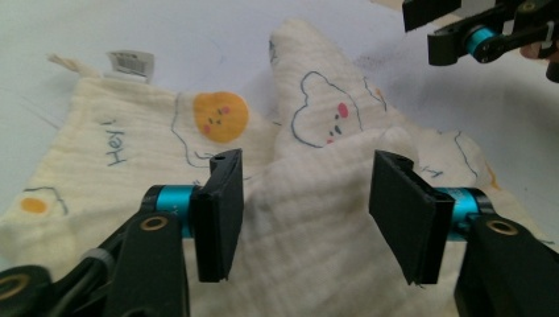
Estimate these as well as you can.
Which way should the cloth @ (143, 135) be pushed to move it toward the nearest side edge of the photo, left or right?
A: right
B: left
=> B
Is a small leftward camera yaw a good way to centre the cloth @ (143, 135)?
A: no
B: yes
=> B
